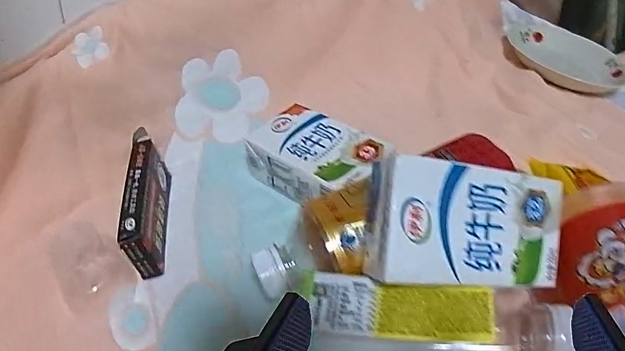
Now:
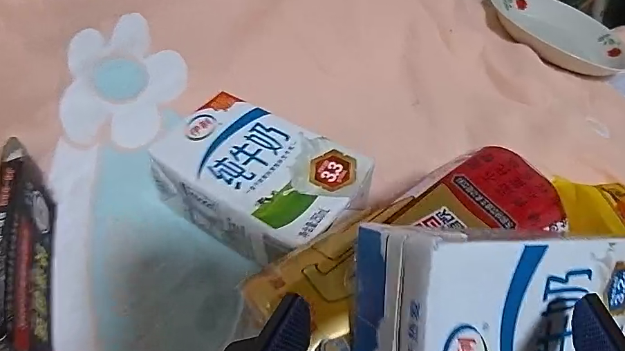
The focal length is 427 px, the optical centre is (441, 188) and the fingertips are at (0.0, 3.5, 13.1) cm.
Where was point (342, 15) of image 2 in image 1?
[382, 50]
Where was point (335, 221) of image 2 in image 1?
[365, 177]
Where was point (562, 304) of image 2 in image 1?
[483, 204]
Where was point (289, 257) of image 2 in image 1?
[333, 192]
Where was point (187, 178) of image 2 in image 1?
[272, 154]
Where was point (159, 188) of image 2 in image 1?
[249, 165]
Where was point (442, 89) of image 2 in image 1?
[458, 104]
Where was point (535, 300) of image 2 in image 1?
[463, 198]
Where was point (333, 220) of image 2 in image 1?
[364, 177]
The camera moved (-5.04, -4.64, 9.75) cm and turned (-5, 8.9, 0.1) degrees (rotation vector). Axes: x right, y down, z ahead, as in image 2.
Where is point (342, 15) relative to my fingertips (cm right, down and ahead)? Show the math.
In image 1: (382, 50)
Lens distortion: too large to triangulate
Depth by eye: about 31.3 cm
Right of the camera: about -7.9 cm
Down from the camera: about -13.7 cm
From the fingertips = (right, down, depth) - fingertips = (-7.9, -13.7, 31.3) - (0.0, 3.5, 13.1) = (-7.9, -17.2, 18.2) cm
Between the fingers? no
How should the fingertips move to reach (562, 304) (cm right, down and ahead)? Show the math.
In image 1: (483, 204)
Lens distortion: small
Without the rotation = (483, 204) rotated by (5, -8.9, -0.1) degrees = (416, 167)
Parallax in x = 416 - 562 = -146 px
Pixels from centre = 416 - 441 = -25 px
Depth = (focal length * move right - pixels from centre * move ahead) / parallax = (427 * (-5.04) - (-25) * 9.75) / (-146) = (-2152.08 - (-243.75)) / (-146) = -1908.33 / (-146) = 13.1 cm
Right of the camera: about 3.9 cm
Down from the camera: about 3.8 cm
From the fingertips = (right, down, depth) - fingertips = (3.9, 3.8, 13.1) - (0.0, 3.5, 13.1) = (3.9, 0.3, 0.0) cm
Between the fingers? maybe
